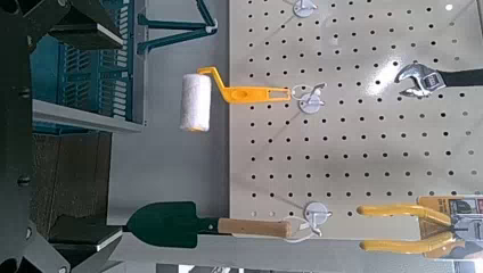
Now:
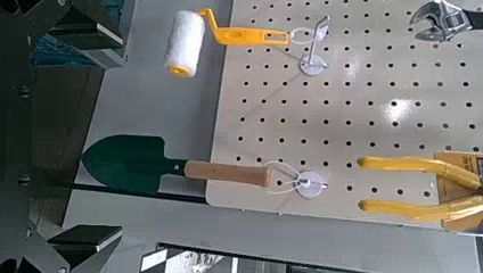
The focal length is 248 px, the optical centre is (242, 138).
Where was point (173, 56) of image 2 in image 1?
[189, 119]
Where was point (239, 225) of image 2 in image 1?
[260, 247]
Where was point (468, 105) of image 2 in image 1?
[445, 134]
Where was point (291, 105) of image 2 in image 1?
[294, 143]
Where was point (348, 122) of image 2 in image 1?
[345, 155]
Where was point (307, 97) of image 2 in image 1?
[307, 134]
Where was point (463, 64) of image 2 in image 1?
[440, 96]
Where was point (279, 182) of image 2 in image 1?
[291, 212]
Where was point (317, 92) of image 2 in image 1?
[316, 129]
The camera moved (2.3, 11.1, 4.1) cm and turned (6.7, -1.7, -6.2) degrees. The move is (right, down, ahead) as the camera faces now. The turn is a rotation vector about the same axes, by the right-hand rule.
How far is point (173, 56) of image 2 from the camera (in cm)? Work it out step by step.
In image 1: (189, 119)
Lens distortion: small
Without the rotation = (189, 119) rotated by (-6.7, 1.7, 6.2) degrees = (198, 143)
Parallax in y = 143 - 56 = 87 px
Pixels from centre = 143 - 138 = 5 px
Depth = (focal length * move down - pixels from centre * move ahead) / parallax = (248 * 11.1 - 5 * 4.1) / 87 = (2752.8 - 20.5) / 87 = 2732.3 / 87 = 31.4 cm
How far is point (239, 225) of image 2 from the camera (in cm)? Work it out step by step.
In image 1: (260, 247)
Lens distortion: small
Without the rotation = (260, 247) rotated by (-6.7, 1.7, 6.2) degrees = (254, 286)
Parallax in y = 286 - 225 = 61 px
Pixels from centre = 286 - 138 = 148 px
Depth = (focal length * move down - pixels from centre * move ahead) / parallax = (248 * 11.1 - 148 * 4.1) / 61 = (2752.8 - 606.8) / 61 = 2146 / 61 = 35.2 cm
